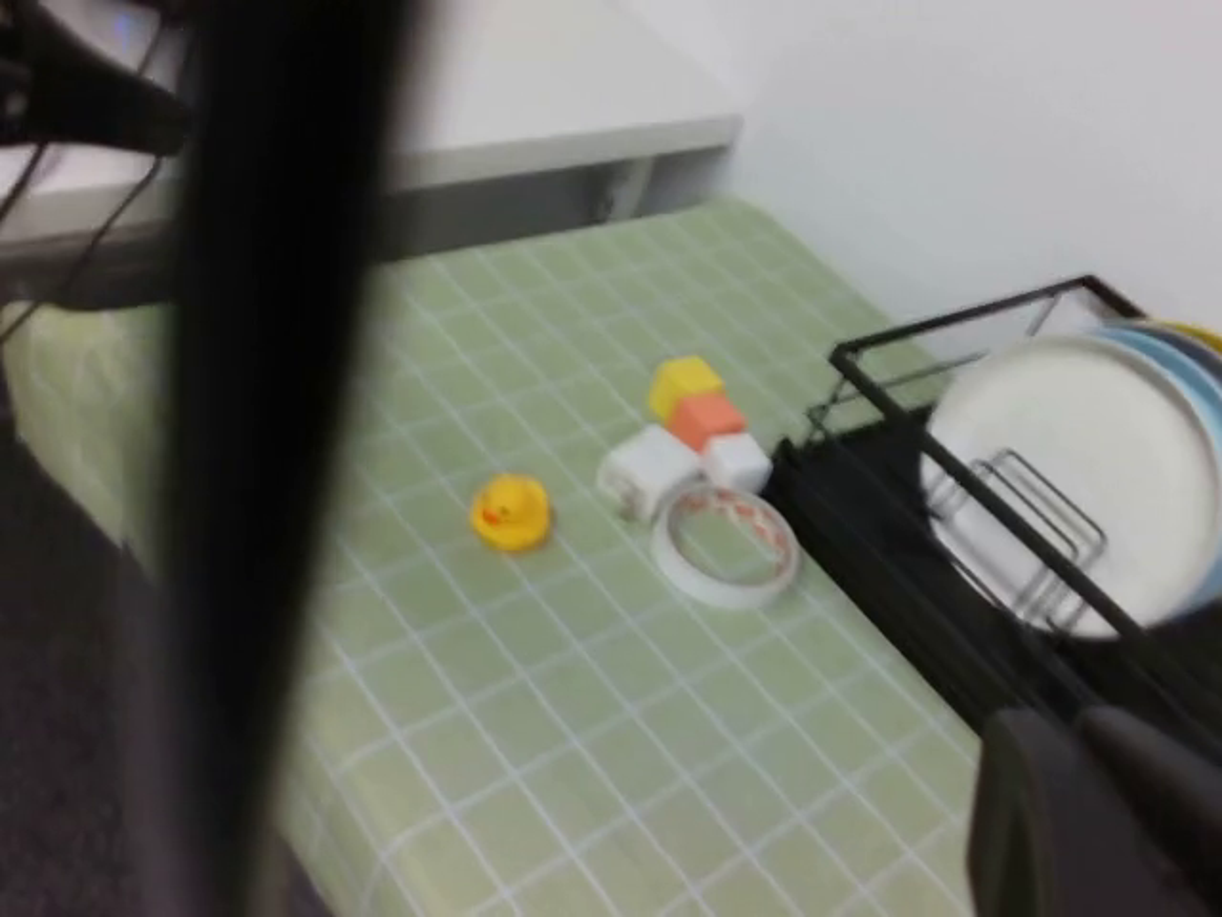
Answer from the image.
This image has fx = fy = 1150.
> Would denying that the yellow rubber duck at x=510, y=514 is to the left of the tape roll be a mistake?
yes
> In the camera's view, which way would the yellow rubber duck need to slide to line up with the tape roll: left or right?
right
